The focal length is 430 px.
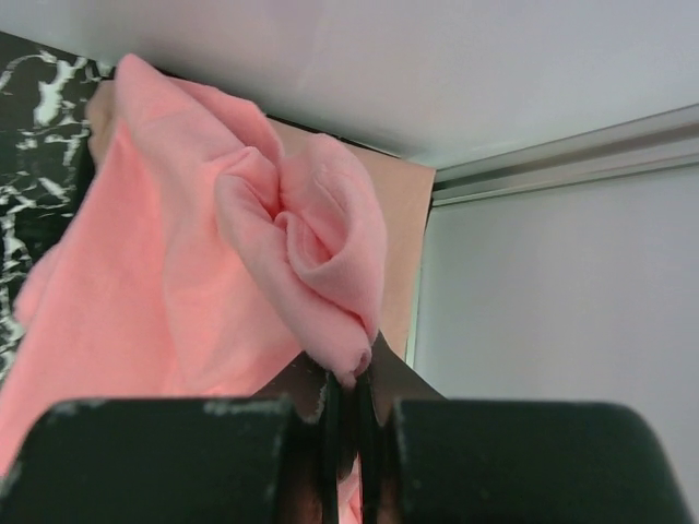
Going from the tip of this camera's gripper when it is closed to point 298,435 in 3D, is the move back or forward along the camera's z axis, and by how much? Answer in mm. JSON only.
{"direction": "back", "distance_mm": 107}

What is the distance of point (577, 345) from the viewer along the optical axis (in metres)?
0.296

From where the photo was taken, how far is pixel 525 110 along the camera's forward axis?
0.863 feet

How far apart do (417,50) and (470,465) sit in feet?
0.703

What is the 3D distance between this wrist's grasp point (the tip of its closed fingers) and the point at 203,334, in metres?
0.072

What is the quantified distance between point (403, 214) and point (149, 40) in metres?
0.193

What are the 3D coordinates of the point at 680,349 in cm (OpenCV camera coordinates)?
(19.0, 4.8, 24.6)

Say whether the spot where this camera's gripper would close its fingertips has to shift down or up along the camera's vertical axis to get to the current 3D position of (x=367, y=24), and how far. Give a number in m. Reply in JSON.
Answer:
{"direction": "up", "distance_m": 0.128}

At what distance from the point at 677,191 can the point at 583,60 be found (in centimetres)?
11.4

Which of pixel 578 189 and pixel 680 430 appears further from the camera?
pixel 578 189

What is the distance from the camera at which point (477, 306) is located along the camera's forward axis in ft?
1.211

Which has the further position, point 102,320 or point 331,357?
point 102,320

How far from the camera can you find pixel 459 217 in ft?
1.304

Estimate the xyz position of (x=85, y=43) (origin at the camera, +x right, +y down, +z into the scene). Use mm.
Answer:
(-144, -120, 227)

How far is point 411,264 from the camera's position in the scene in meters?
0.331

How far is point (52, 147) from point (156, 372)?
0.138 meters

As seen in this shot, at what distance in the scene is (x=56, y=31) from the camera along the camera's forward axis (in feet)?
0.717

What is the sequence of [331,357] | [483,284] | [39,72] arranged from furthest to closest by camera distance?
[483,284]
[39,72]
[331,357]

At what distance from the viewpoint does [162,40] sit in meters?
0.219

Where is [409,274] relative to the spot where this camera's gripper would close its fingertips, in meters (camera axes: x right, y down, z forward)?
(0.044, -0.013, 0.182)

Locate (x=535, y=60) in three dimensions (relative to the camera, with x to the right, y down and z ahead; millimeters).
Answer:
(89, -100, 206)

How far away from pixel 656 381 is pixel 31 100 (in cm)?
39.1

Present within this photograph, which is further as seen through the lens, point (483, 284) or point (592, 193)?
point (483, 284)

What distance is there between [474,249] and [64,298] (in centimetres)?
30.3

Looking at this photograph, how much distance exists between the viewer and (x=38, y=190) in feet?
0.755

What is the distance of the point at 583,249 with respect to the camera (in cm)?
29.9

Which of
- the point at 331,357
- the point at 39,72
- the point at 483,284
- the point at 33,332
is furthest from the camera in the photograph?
the point at 483,284
